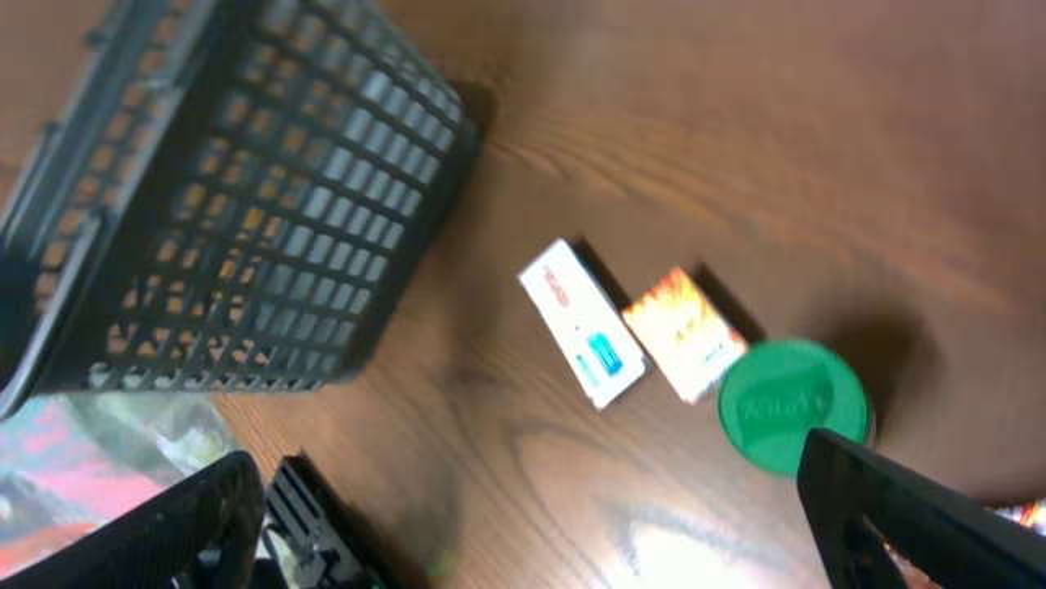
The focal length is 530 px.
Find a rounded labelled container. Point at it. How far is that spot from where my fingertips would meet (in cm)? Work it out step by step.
Where the fingertips would meet: pixel (517, 487), depth ≈ 9.5 cm
Rounded labelled container: pixel (790, 393), depth ≈ 25.0 cm
Ahead = object depth − fingertip depth = 25.0 − 9.5 = 15.5 cm
Right of the fingertips ≈ 12.9 cm
Down from the fingertips ≈ 1.3 cm
Total distance = √(ahead² + right² + down²) = √(15.5² + 12.9² + 1.3²) = 20.2 cm
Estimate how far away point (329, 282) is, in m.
0.471
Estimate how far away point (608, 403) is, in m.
0.393
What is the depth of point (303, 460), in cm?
58.2
